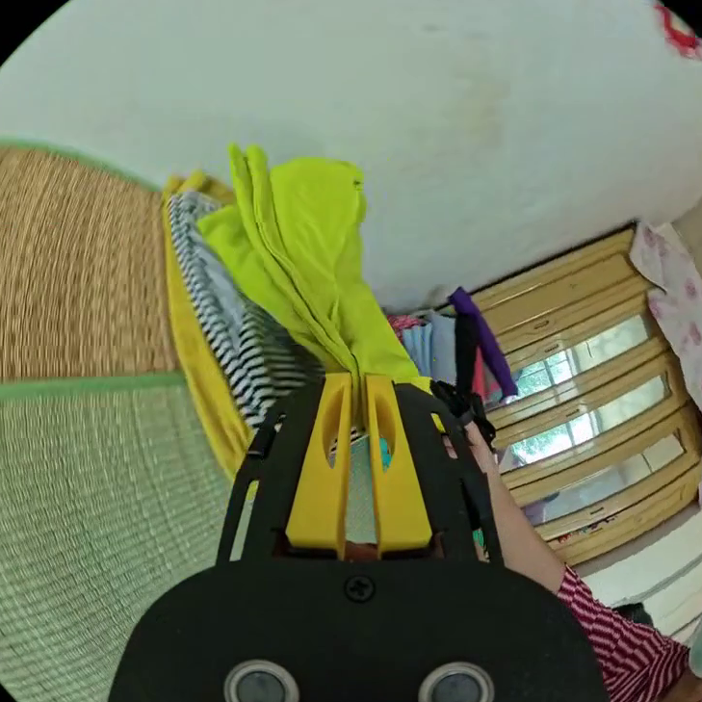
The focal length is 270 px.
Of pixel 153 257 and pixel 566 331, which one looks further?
pixel 566 331

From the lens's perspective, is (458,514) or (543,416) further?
(543,416)

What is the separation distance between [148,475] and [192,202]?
0.307 meters

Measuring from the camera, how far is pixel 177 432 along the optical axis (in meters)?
0.218

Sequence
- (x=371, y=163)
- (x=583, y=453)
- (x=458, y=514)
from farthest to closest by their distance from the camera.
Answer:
(x=583, y=453), (x=371, y=163), (x=458, y=514)

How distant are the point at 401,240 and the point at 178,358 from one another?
0.772m

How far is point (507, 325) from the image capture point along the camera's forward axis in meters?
1.438

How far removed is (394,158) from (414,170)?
0.244ft

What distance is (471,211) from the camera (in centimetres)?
77.7

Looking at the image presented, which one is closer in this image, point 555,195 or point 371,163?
point 371,163

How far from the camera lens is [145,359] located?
0.720 ft

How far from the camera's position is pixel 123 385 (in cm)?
18.9

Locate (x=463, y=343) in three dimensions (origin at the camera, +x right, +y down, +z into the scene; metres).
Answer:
(0.476, -0.041, 1.087)

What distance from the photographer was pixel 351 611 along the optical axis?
0.121 ft

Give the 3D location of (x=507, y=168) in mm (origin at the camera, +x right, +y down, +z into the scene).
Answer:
(426, -529, 591)

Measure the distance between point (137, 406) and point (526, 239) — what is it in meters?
1.495

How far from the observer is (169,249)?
27.5 centimetres

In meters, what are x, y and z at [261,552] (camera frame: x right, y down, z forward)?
(-0.023, 0.048, 0.052)

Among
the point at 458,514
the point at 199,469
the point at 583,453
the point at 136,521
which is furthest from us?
the point at 583,453

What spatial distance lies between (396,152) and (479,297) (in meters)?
1.249

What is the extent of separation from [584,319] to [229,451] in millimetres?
1834

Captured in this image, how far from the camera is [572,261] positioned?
1.304 metres

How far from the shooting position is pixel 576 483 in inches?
48.18
